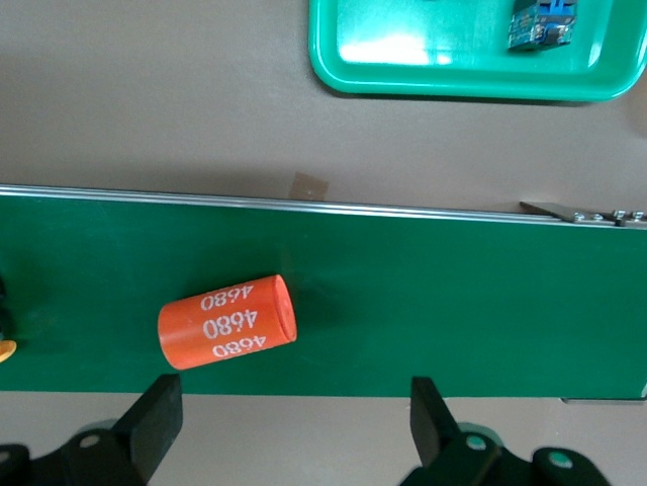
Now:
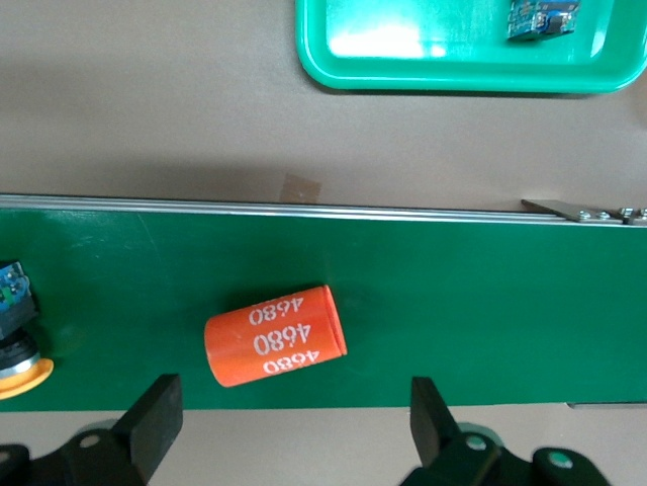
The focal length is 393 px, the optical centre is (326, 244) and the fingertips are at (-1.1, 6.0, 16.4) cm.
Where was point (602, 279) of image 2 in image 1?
[594, 278]
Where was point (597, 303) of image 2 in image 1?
[590, 301]
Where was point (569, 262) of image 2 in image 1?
[562, 261]
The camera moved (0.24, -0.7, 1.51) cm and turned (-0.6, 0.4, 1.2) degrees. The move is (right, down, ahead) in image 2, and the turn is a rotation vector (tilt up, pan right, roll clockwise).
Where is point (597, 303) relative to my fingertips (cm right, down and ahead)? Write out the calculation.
Match in image 1: (590, 301)
Lens distortion: small
With the camera's turn undone = (590, 301) rotated by (0.6, -0.4, -1.2) degrees = (587, 291)
Shift in y = 291 − 303 = -12 px
Pixels from centre = 291 − 244 = 47 px
Depth = (focal length × move down − pixels from centre × move ahead) ÷ shift = (393 × (-0.7) − 47 × 1.51) ÷ (-12) = (-275.1 − 70.97) ÷ (-12) = -346.07 ÷ (-12) = 28.8 cm
Right of the camera ≈ 20.2 cm
Down from the camera ≈ 4.4 cm
From the fingertips = (right, down, depth) − fingertips = (20.2, 4.4, 28.8) − (-1.1, 6.0, 16.4) = (21.3, -1.6, 12.4) cm
If I closed now, would that point be between the fingertips? no
